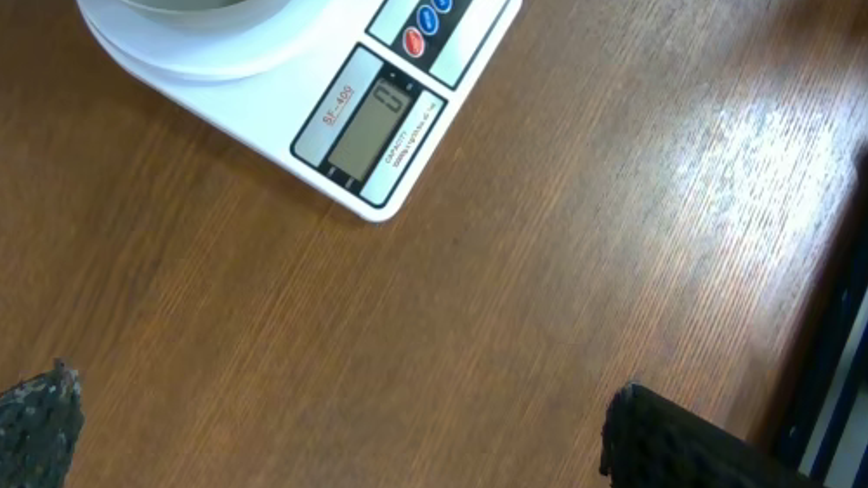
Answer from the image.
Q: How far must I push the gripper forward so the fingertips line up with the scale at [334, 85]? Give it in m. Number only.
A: 0.21
